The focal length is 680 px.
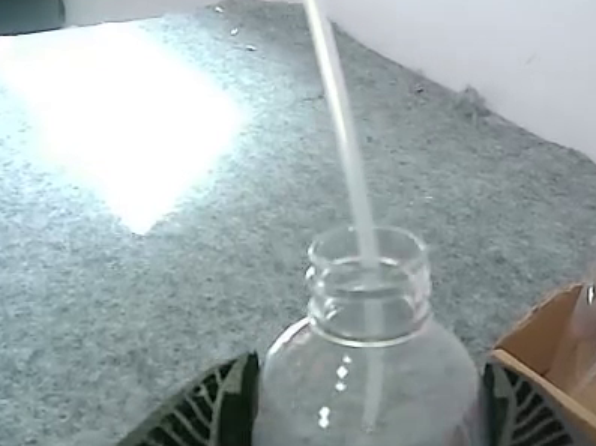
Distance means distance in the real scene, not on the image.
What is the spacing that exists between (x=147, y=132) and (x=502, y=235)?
240 millimetres

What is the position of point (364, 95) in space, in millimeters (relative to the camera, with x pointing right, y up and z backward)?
(53, 103, -544)

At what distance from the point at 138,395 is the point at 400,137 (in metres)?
0.285

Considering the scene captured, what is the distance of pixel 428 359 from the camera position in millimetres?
116

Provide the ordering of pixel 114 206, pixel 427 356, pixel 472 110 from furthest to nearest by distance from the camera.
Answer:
pixel 472 110, pixel 114 206, pixel 427 356

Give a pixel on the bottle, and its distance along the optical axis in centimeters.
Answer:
(358, 434), 11.3 centimeters

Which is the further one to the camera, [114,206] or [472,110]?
[472,110]

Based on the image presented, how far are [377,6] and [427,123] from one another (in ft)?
0.528

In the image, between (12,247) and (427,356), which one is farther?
(12,247)

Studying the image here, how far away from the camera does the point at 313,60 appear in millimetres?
594

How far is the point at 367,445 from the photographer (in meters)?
0.113

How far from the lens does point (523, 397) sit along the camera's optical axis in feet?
0.373

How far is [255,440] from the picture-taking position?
12.4cm

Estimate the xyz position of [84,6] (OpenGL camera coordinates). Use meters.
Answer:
(-0.357, 0.364, -1.197)

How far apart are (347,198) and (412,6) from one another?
24.8 centimetres

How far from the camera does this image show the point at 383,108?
1.734ft

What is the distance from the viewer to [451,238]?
39.1 cm

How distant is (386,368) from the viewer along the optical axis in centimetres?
11.4
